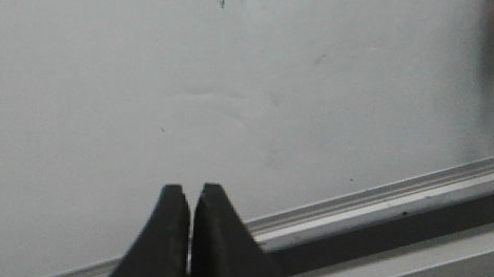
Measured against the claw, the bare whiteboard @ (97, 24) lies left.
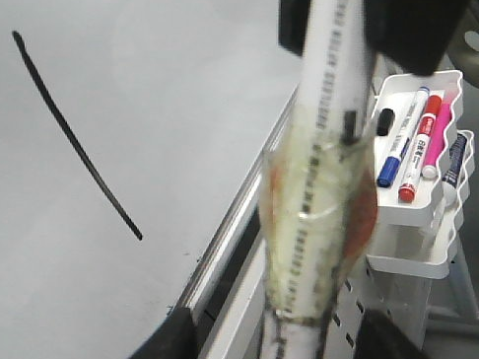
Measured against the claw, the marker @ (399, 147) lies right.
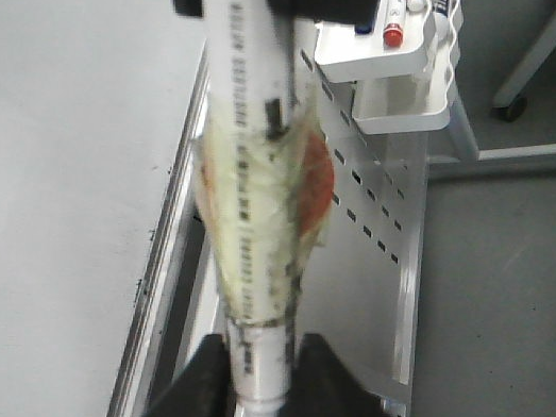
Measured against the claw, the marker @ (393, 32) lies right.
